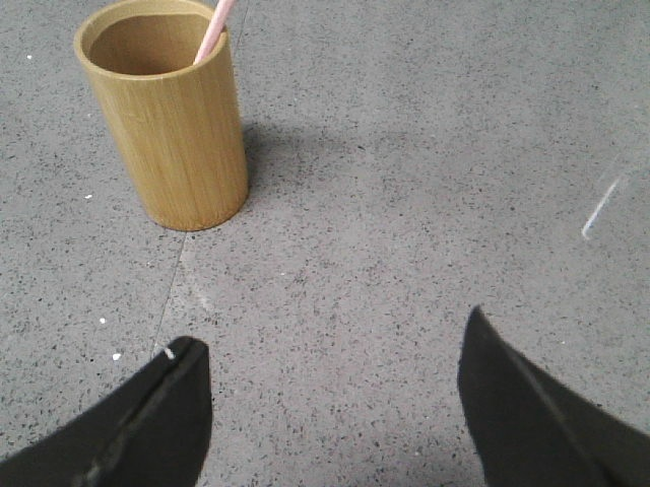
- Would a gripper starting at the right edge of the image have less or more risk of hitting the cup than one at the left edge?
- Less.
- After a vertical cut through the gripper's center, which piece, left or right, should I keep to hold on to the cup?
- Left.
